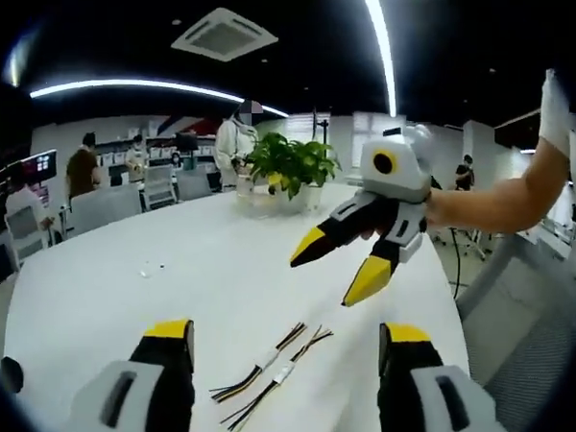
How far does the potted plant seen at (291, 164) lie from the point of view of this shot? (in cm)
73.9
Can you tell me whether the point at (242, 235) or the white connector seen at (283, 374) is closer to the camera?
white connector seen at (283, 374)
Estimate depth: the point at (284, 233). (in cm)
60.4
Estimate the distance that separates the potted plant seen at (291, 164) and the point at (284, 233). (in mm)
280
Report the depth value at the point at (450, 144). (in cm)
356.4
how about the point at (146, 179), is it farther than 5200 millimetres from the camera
no
